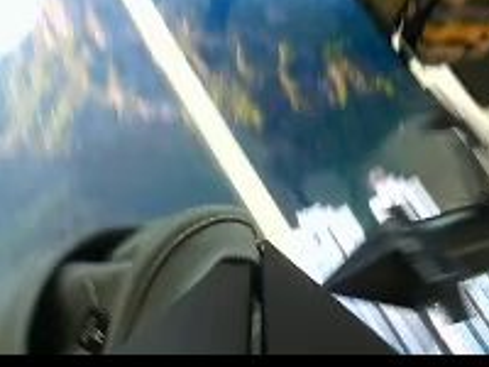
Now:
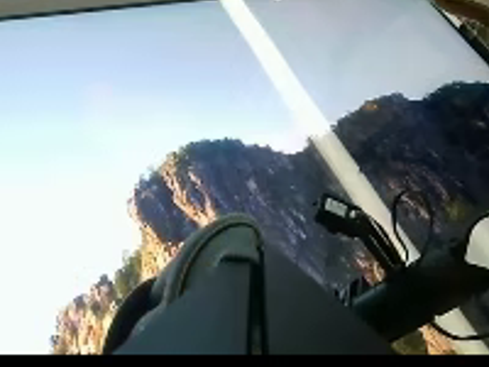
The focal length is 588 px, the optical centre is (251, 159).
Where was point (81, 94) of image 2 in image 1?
out of view
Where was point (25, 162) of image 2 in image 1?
out of view
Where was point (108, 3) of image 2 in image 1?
out of view
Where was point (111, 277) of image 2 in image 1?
out of view
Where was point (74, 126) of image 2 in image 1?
out of view
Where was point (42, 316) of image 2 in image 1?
out of view
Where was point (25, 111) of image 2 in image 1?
out of view
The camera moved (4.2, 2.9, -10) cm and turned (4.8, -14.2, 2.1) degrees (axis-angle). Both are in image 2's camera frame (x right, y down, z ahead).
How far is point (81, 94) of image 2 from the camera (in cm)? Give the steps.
In image 1: out of view, so can't triangulate
Estimated depth: about 82.8 cm
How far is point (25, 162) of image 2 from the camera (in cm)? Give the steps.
In image 1: out of view, so can't triangulate
Estimated depth: about 73.5 cm
